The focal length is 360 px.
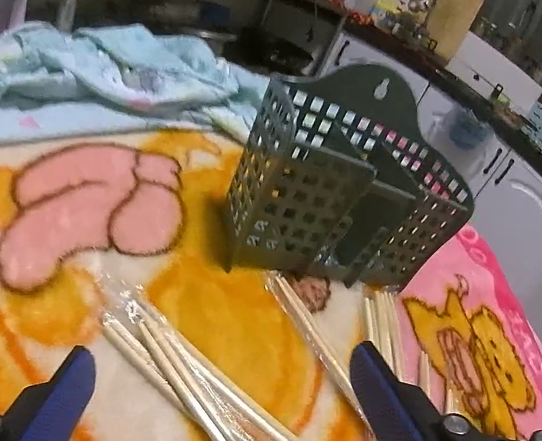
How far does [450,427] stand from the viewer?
0.065m

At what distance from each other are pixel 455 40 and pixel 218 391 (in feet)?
6.605

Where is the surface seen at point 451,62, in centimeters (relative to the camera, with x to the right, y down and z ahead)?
(99.5, -86.1, 162.3)

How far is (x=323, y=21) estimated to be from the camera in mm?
1362

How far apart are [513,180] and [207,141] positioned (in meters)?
1.344

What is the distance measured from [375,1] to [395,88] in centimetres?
183.5

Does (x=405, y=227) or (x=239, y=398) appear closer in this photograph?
(x=239, y=398)

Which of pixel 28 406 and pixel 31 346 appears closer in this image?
pixel 28 406

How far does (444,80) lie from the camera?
123.2cm

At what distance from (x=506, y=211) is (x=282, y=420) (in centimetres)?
146.3

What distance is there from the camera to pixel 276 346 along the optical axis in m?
0.220

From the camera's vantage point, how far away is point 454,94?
122.9 centimetres

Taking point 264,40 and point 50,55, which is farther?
point 264,40

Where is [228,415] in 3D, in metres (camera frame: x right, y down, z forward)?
(-0.020, 0.102, 0.169)

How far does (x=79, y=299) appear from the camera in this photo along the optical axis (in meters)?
0.183

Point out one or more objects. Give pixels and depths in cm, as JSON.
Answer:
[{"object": "dark green perforated utensil caddy", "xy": [339, 198], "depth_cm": 23.0}, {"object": "crumpled light-blue cloth", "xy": [78, 76], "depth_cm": 31.4}]

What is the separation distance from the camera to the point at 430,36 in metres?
1.586

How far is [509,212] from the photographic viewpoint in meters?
1.250
